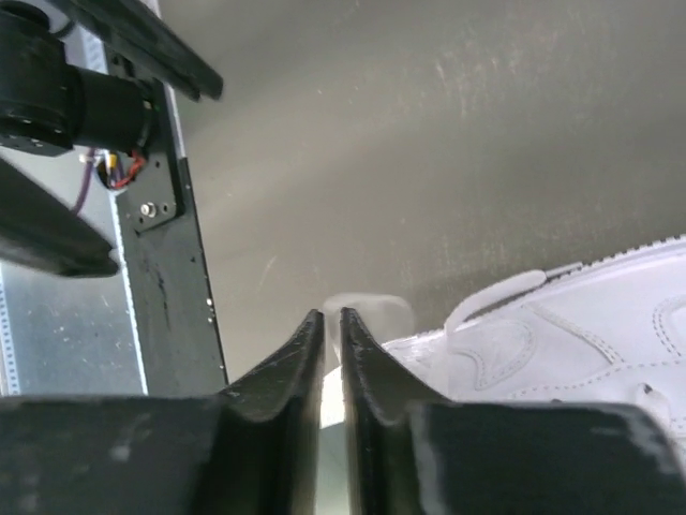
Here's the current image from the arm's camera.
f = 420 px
What distance is the white sneaker near (596, 332) from the robot's fingertips? Roughly is fine.
Answer: 9 cm
